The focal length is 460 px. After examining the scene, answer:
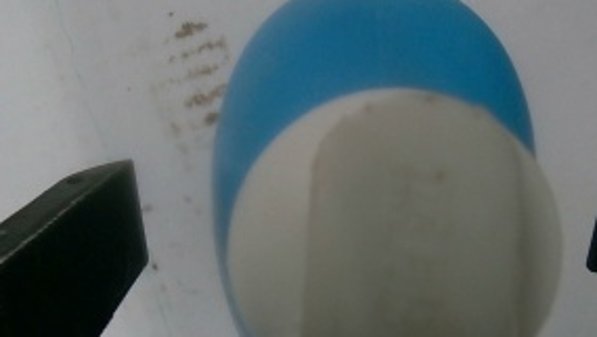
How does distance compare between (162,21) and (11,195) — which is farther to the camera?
(11,195)

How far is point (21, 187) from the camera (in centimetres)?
24.9

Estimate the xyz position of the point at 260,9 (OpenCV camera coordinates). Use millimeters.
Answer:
(-18, -79, 225)

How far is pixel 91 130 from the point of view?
0.241 m

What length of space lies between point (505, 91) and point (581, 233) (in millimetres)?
83

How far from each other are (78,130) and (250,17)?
0.352ft

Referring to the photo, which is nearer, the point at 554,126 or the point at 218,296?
the point at 554,126

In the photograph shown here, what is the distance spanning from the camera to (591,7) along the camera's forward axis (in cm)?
21.0

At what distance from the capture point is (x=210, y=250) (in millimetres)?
244

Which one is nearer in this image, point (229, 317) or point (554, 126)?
point (554, 126)

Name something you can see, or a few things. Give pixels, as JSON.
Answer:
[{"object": "white cap", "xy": [390, 245]}]

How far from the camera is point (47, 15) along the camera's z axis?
23.5 centimetres

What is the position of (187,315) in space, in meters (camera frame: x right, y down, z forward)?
(-0.060, 0.079, 0.250)

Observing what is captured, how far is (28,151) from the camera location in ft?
0.807

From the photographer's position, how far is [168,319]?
9.90 inches

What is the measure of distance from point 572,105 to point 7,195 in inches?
11.68

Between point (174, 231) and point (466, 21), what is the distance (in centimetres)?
18.1

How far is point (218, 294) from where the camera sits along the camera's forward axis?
9.72 inches
